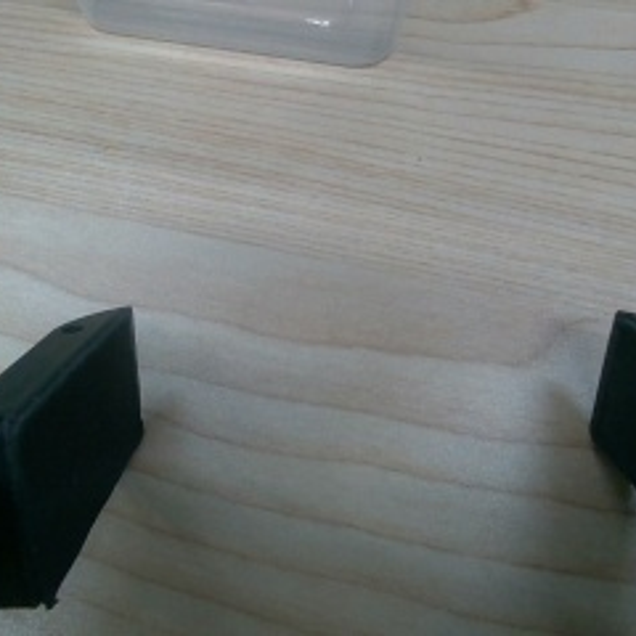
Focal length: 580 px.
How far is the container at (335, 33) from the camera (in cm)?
15.3
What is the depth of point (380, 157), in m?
0.131
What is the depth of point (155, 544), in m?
0.092
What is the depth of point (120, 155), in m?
0.131
